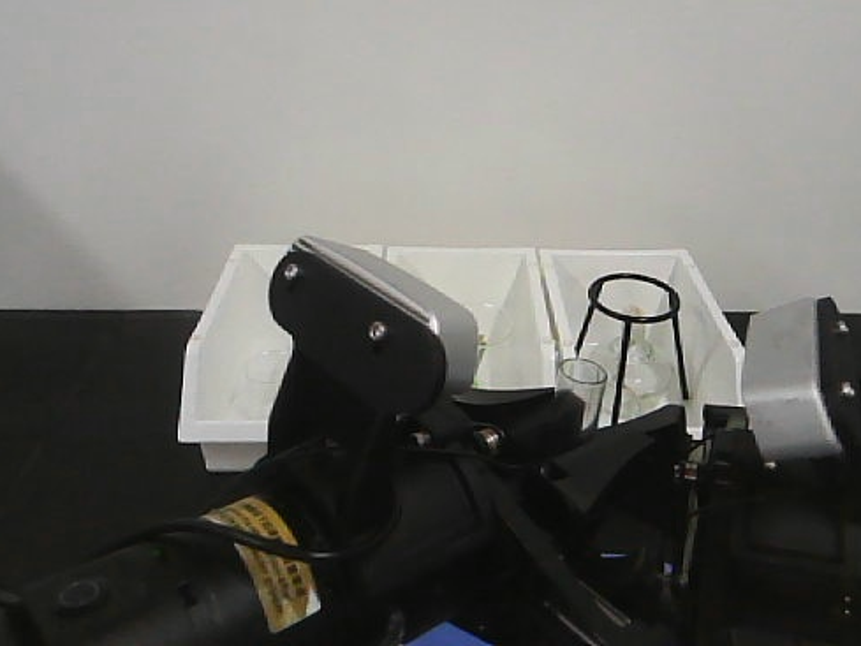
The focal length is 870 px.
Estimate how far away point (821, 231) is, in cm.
96.3
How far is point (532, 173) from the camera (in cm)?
92.8
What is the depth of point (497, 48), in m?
0.88
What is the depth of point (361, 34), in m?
0.87
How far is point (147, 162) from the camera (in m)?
0.93
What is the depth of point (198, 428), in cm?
72.2
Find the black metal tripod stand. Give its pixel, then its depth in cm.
(594, 300), 89.9 cm
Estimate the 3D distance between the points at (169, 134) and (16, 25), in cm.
18.0
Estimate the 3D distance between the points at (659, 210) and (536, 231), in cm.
13.5
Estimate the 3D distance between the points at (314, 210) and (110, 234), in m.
0.23
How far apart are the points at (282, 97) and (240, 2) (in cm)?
10.2
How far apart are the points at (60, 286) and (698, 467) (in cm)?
86.7
